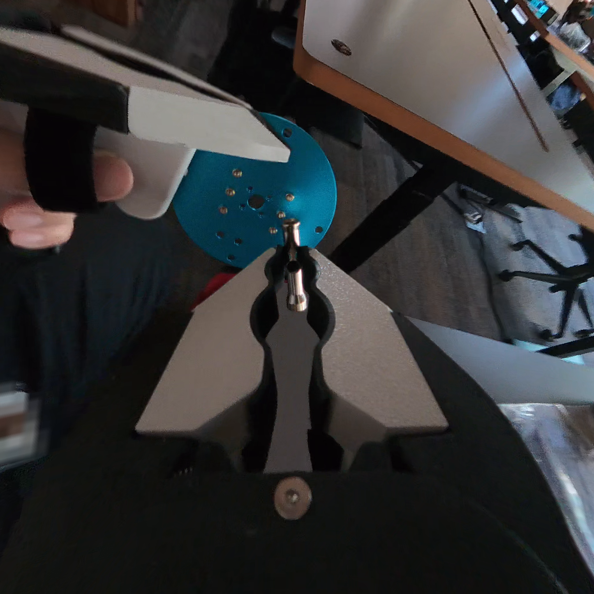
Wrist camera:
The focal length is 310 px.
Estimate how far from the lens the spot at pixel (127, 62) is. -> around 12.1 cm
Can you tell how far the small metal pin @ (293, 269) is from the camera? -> around 13.7 cm
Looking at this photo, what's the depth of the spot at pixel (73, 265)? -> around 37.0 cm
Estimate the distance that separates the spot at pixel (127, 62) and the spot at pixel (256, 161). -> around 6.3 cm
